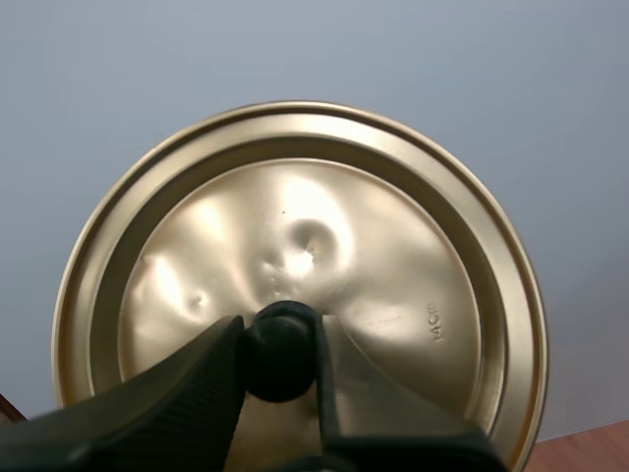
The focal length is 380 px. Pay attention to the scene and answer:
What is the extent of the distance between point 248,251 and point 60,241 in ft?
1.107

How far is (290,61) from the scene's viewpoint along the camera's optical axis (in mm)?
336

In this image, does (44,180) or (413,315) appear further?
(44,180)

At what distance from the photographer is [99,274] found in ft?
0.484

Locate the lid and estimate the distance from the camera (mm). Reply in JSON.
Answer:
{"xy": [393, 295], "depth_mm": 147}

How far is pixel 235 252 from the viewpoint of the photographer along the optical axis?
15.2cm

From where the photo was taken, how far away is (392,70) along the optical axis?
342 mm

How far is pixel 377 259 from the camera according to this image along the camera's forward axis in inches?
5.86

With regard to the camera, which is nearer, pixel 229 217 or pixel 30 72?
pixel 229 217

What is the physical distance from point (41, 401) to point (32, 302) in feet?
0.504

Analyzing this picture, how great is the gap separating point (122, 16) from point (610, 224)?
0.526 meters

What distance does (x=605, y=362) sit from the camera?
0.499m

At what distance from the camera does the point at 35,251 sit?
0.392m

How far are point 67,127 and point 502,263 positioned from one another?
381 mm

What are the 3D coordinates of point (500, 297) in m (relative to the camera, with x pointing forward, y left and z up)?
(0.139, -0.065, -0.023)

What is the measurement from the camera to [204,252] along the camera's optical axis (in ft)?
0.504

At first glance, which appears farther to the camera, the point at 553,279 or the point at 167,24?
the point at 553,279

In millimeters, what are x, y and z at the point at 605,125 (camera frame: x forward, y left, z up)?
(372, -280, 108)
